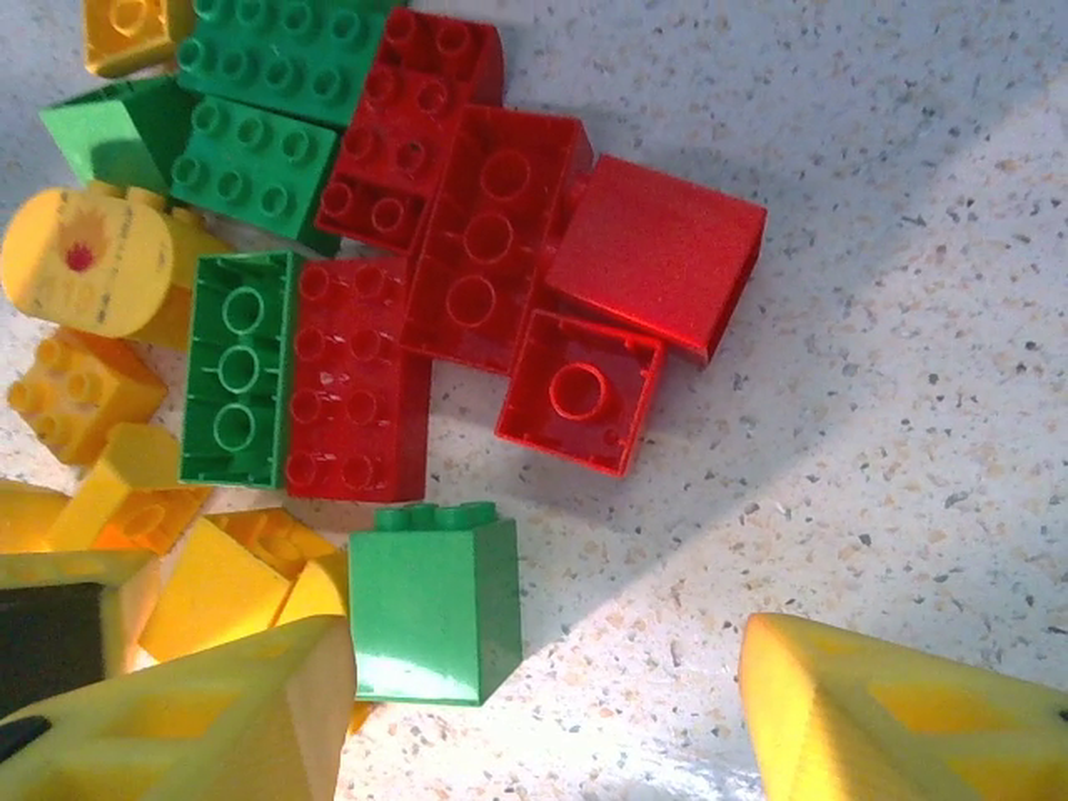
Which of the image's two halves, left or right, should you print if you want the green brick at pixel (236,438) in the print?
left
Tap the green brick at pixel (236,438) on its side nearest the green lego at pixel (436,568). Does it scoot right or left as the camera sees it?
left
